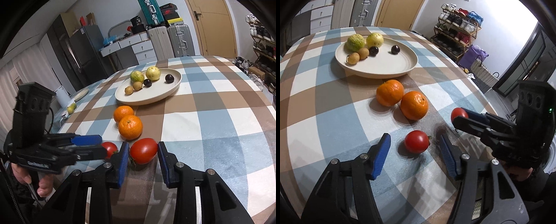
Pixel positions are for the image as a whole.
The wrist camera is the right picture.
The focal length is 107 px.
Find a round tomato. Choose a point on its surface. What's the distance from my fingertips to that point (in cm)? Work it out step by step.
Where the fingertips would meet: at (415, 135), depth ≈ 13.1 cm
Round tomato: at (417, 141), depth ≈ 13.6 cm
Ahead = object depth − fingertip depth = 13.6 − 13.1 = 0.5 cm
Right of the fingertips ≈ 0.2 cm
Down from the fingertips ≈ 0.9 cm
Distance = √(ahead² + right² + down²) = √(0.5² + 0.2² + 0.9²) = 1.0 cm
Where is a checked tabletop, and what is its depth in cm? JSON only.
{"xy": [331, 106], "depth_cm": 14.0}
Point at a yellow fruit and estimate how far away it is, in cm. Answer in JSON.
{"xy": [375, 39], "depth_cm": 24.4}
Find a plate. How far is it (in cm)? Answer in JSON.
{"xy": [387, 68], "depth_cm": 24.5}
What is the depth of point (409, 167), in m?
0.138
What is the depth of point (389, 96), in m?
0.157
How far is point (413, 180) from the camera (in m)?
0.127
